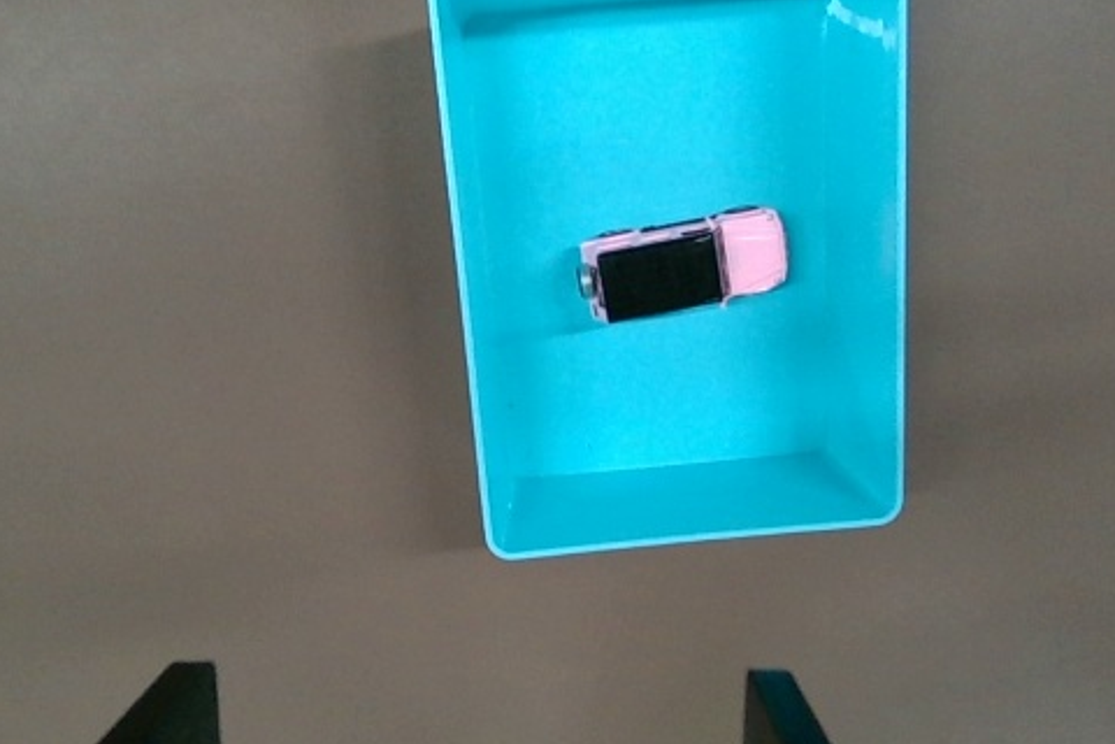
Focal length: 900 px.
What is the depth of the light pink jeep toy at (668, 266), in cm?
54.8
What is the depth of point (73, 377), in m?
0.588
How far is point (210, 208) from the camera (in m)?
0.566
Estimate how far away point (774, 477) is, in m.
0.581
